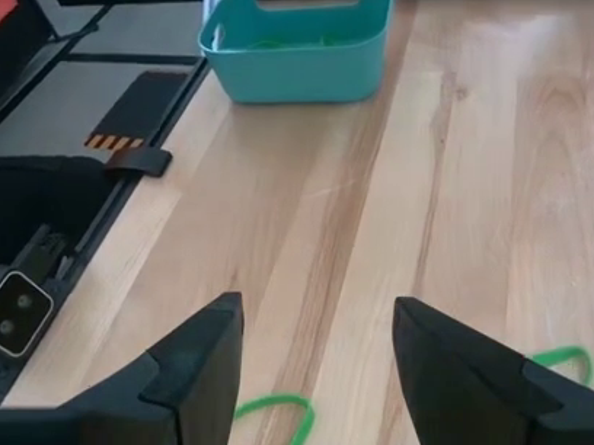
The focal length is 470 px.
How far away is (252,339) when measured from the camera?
278 mm

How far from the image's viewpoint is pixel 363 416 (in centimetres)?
24.1

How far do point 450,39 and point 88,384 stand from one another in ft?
1.329

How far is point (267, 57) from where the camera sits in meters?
0.363

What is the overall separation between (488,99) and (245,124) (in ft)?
0.646

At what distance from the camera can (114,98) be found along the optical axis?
6.191ft

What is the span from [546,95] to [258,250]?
25.2 centimetres

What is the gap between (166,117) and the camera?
42.4cm

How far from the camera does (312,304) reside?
28.6cm

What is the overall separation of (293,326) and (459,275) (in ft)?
0.340

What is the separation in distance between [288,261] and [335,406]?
0.323 feet

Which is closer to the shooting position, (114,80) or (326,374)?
(326,374)

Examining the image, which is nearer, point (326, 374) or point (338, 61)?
point (326, 374)

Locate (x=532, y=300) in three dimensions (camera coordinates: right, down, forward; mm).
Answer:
(132, 44, 267)

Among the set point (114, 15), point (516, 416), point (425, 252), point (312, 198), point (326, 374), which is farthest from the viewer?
point (114, 15)

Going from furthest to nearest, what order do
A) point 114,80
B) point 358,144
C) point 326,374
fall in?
point 114,80
point 358,144
point 326,374

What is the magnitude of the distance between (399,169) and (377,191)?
2.6cm

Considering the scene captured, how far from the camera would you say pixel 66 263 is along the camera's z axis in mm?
328

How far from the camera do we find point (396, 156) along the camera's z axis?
353mm

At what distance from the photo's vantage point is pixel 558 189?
1.022 ft

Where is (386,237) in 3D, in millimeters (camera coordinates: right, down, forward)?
(58, 10, 309)

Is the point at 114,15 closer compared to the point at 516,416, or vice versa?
the point at 516,416

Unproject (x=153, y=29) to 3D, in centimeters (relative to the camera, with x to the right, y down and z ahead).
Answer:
(-68.0, -91.2, 220.5)
